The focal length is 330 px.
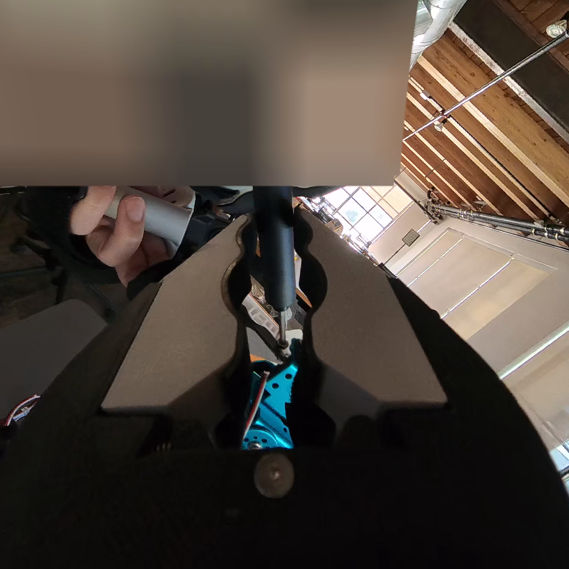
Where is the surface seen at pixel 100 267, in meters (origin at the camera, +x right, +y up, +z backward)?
(-0.122, 0.014, -0.219)

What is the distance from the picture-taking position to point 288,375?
19.4cm

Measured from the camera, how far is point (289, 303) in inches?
6.21

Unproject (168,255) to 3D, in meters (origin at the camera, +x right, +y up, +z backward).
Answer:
(-0.081, 0.023, -0.229)

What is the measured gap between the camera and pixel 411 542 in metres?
0.049

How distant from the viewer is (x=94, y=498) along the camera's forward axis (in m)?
0.052

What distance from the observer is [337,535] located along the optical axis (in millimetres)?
49

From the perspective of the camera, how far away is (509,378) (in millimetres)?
4529

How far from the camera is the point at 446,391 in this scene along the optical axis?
70 millimetres

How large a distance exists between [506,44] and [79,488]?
12.229ft

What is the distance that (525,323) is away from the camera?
15.744ft

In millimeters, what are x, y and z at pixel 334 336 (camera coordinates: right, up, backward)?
(11, -11, -80)

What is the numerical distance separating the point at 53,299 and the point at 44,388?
65.11 inches

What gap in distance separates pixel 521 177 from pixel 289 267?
549.3 centimetres

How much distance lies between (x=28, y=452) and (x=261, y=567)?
0.043m

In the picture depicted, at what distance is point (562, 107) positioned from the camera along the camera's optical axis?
2.640 meters

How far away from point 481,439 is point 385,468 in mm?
21

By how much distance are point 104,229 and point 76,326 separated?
399mm
